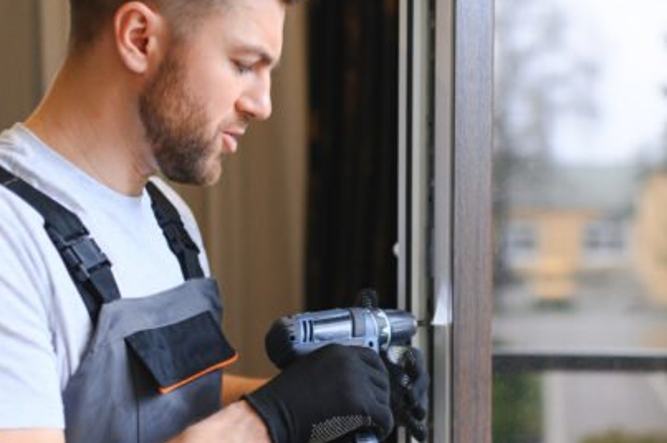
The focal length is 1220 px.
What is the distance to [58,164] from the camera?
3.75 feet

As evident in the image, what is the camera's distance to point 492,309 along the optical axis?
48.7 inches

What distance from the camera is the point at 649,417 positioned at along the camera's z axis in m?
1.48

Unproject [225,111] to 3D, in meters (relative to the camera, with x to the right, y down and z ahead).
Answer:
(-0.10, -0.10, 1.17)

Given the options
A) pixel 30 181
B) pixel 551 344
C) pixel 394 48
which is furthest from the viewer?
pixel 394 48

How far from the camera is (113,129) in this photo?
1165 millimetres

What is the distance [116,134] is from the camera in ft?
3.83

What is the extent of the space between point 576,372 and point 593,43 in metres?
0.38

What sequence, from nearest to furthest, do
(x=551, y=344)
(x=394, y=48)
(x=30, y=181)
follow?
(x=30, y=181), (x=551, y=344), (x=394, y=48)

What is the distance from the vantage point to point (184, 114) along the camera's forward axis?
3.77 feet

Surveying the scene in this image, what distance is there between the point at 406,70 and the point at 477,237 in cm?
18

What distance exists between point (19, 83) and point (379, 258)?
3.04 ft

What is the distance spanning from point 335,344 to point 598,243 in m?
0.43

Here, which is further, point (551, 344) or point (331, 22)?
point (331, 22)

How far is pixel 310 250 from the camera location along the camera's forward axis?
9.18 feet

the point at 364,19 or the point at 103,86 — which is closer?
the point at 103,86

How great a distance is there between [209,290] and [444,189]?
0.89ft

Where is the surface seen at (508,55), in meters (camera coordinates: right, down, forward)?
(0.18, -0.17, 1.28)

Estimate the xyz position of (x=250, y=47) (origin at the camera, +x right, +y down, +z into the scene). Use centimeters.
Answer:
(-8, -16, 116)

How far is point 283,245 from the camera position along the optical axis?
285cm

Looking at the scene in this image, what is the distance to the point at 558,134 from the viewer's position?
1369 mm

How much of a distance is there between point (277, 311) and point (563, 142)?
1565 mm
